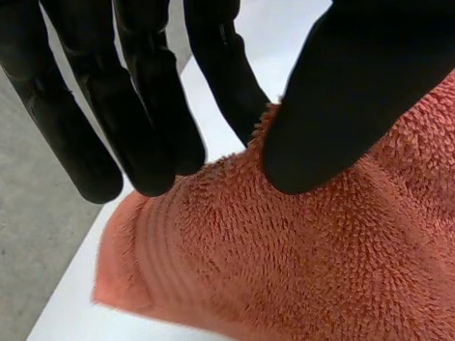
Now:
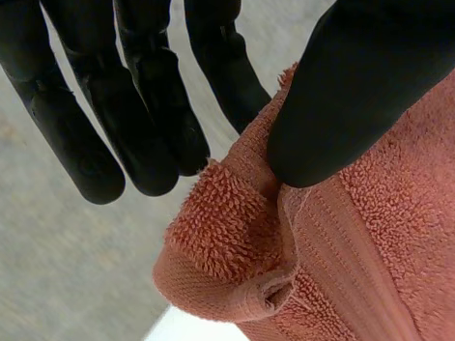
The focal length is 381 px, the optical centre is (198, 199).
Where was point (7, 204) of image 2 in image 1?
out of view
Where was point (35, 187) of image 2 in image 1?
out of view
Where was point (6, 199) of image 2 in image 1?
out of view
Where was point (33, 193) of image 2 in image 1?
out of view
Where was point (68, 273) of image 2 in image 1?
out of view
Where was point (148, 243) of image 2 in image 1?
out of view
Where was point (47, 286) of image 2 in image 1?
out of view
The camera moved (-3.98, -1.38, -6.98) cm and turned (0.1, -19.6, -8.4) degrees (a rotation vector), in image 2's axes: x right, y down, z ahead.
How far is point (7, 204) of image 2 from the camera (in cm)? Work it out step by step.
In image 1: out of view, so can't triangulate
Depth by eye ~ 58.8 cm
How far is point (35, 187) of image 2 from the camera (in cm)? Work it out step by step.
In image 1: out of view, so can't triangulate
Depth by eye ~ 60.0 cm
